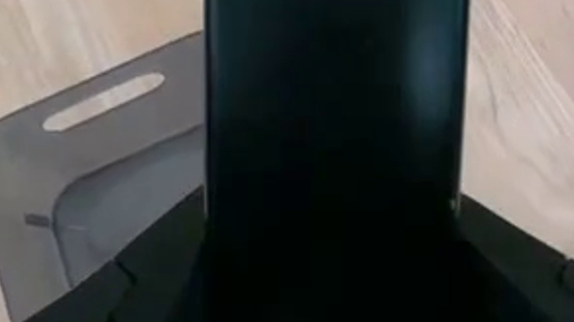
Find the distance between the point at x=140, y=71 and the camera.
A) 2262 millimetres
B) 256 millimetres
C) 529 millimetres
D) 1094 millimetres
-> B) 256 millimetres
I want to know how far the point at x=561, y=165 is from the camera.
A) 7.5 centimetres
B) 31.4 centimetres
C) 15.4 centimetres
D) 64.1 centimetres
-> B) 31.4 centimetres
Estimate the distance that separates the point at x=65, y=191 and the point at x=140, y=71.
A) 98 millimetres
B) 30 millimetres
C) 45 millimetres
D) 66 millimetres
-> A) 98 millimetres
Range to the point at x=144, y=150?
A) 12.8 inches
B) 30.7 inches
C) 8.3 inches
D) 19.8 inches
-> A) 12.8 inches
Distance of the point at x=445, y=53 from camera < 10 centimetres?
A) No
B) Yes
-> B) Yes
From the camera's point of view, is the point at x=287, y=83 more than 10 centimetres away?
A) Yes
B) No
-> B) No
